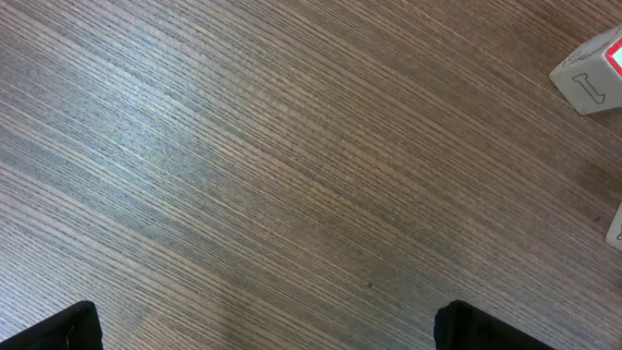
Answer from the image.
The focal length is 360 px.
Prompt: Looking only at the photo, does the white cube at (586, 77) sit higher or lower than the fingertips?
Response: Higher

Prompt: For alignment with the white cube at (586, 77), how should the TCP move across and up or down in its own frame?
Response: 15.7 centimetres to the right and 4.8 centimetres up

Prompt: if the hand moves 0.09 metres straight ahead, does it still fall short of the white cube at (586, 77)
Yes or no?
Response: Yes

